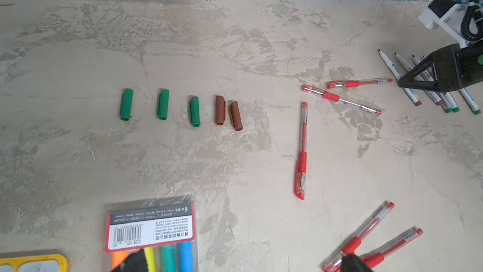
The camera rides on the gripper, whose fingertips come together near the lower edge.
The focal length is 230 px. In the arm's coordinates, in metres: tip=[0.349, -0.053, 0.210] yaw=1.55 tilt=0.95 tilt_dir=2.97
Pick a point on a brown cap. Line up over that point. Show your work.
Brown cap: at (234, 110)
Spot straight below the gripper: (210, 262)
Offset right in the image ≈ 0.021 m
Offset up in the image ≈ 0.187 m
Image right, in the arm's axes = (cos(yaw), sin(yaw)) = (cos(1.55), sin(1.55)) = (0.021, 1.000)
Image up, in the arm's axes = (-sin(yaw), cos(yaw)) = (-1.000, 0.021)
Move = offset right · image right + offset up · image up = 0.021 · (0.021, 1.000) + 0.187 · (-1.000, 0.021) = (-0.187, 0.025) m
Target = tip + move = (0.349, -0.053) + (-0.187, 0.025) = (0.162, -0.028) m
Distance to move = √((-0.187)² + 0.025²) = 0.189 m
Already lined up (within 0.02 m)? 0.189 ≥ 0.02, so no
